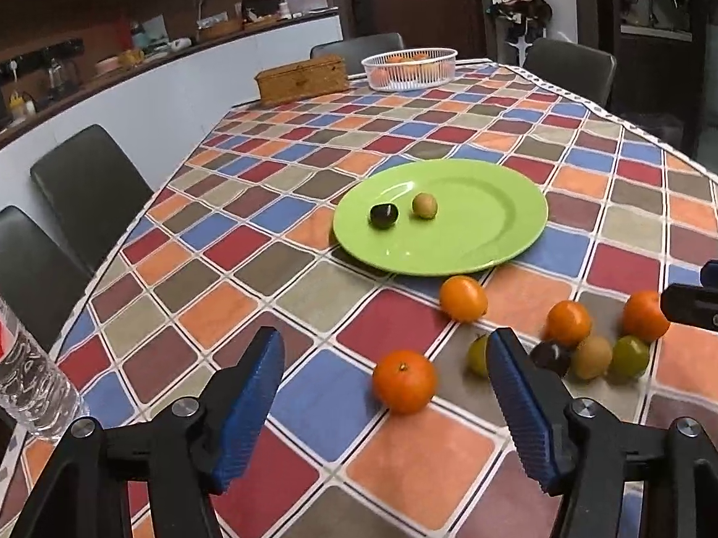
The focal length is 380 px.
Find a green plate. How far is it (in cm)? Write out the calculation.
Location: (490, 210)
Edge pixels: (333, 217), (547, 217)
Size in the image = 547 − 333 = 214 px
Real size ≈ 21.6 cm
Distance = focal length × real size / size in the image = 380 × 21.6 / 214 = 38.4 cm
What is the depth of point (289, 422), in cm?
22.7
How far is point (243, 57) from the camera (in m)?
1.802
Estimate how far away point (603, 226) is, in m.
0.348
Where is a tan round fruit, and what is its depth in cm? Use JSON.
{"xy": [593, 355], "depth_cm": 20.7}
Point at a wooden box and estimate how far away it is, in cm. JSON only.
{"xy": [315, 77], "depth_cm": 97.5}
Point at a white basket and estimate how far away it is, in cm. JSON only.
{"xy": [414, 68], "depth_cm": 89.5}
